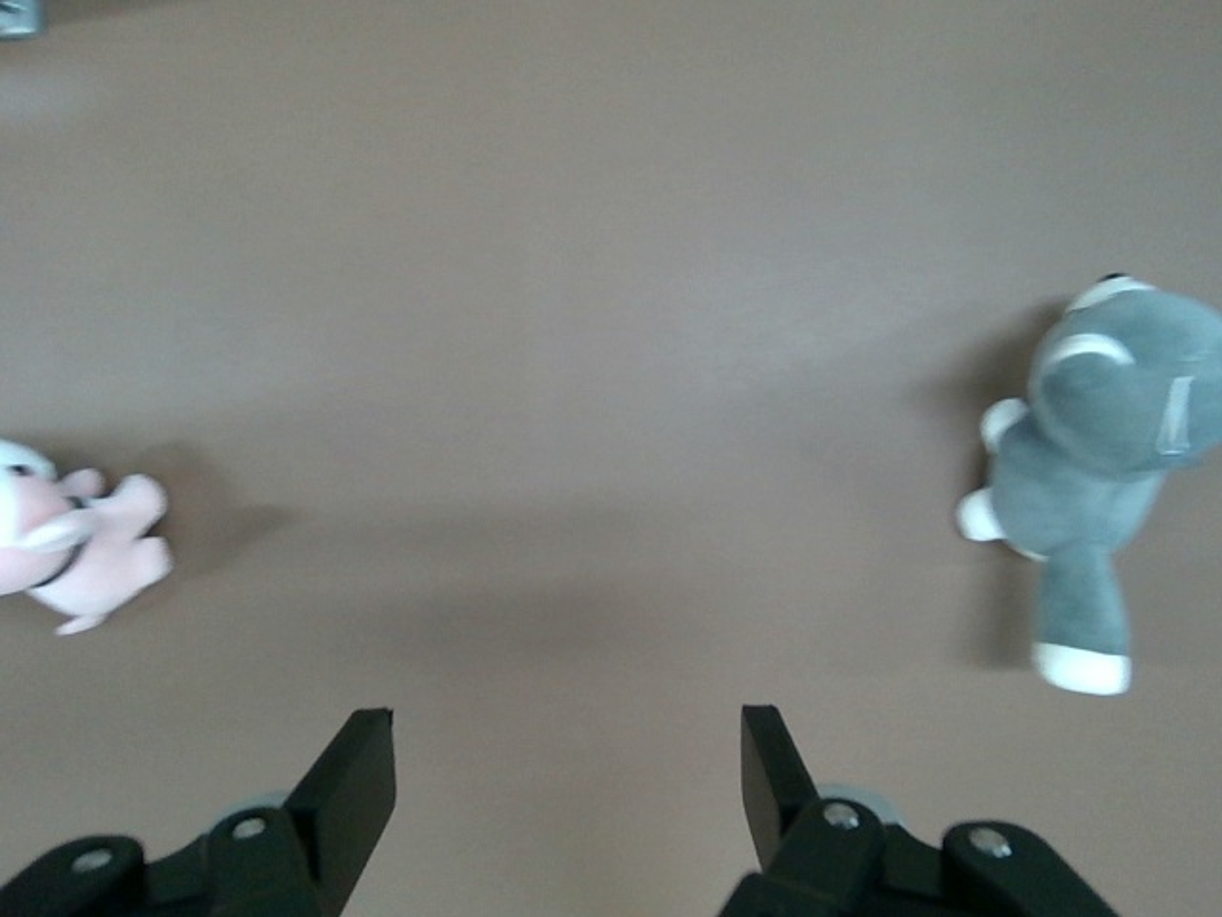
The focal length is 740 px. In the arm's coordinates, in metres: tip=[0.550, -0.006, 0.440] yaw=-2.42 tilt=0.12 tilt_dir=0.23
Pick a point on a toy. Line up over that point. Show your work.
Toy: at (1121, 411)
Where the gripper would land: (653, 500)
Gap right in the image ≈ 0.284 m
Gap up in the image ≈ 0.068 m
Image right, in the arm's axes = (cos(yaw), sin(yaw)) = (cos(-2.42), sin(-2.42)) = (-0.751, -0.661)
Image up, in the arm's axes = (-sin(yaw), cos(yaw)) = (0.661, -0.751)
Move = gap right × image right + gap up × image up = 0.284 × (-0.751, -0.661) + 0.068 × (0.661, -0.751) = (-0.168, -0.239) m
Goal = tip + move = (0.550, -0.006) + (-0.168, -0.239) = (0.382, -0.245) m
Distance to move = √((-0.168)² + (-0.239)²) = 0.292 m
Lined up to begin with (within 0.02 m)? 0.292 ≥ 0.02, so no
